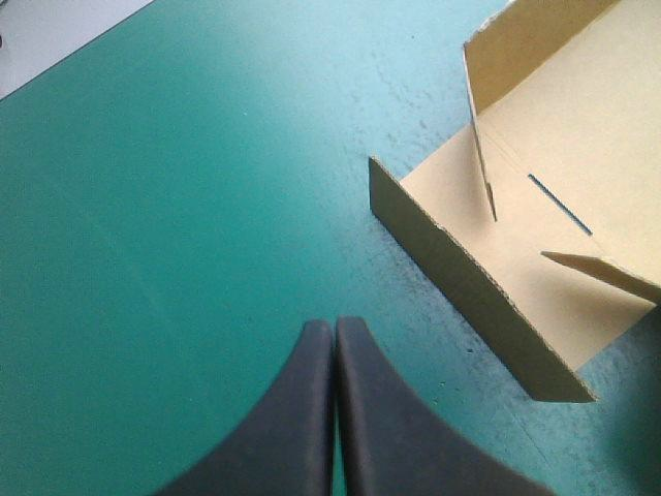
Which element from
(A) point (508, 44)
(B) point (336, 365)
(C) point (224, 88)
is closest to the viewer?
(B) point (336, 365)

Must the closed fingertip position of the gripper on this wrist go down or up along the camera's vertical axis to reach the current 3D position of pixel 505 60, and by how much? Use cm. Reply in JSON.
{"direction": "up", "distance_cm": 14.2}

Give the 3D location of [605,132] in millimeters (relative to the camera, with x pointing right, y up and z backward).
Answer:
(200, 65, -370)

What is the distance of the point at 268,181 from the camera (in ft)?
1.39

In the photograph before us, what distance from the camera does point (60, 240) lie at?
0.46 meters

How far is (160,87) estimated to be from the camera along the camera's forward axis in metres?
0.47

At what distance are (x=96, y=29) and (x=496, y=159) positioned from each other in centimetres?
39.6

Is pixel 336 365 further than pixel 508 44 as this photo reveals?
No

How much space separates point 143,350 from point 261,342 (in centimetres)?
10.2

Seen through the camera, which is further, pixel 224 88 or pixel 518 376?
pixel 224 88

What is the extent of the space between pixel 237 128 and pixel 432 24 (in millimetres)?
183

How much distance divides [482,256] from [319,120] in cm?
17.0

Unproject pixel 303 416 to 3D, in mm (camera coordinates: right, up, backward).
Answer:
(-4, -29, -77)

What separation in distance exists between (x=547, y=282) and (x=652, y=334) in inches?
2.75

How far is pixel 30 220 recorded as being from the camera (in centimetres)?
47.0

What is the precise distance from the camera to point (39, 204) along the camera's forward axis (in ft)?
1.54

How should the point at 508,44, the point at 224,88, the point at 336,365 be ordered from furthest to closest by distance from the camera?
1. the point at 224,88
2. the point at 508,44
3. the point at 336,365

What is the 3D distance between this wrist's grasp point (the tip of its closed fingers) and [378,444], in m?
0.05

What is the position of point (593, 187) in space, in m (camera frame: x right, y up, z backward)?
(0.189, 0.025, -0.365)

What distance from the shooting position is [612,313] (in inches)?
13.63

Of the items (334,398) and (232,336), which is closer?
(334,398)

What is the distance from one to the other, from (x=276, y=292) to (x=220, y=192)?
9.9 centimetres

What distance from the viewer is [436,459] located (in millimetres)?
65

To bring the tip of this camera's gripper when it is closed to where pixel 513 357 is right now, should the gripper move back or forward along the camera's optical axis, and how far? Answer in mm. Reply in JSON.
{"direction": "forward", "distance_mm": 201}

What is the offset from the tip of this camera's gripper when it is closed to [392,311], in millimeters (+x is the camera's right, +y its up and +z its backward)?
(48, -35, -260)

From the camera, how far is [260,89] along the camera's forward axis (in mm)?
443

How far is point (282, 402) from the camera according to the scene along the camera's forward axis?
82mm
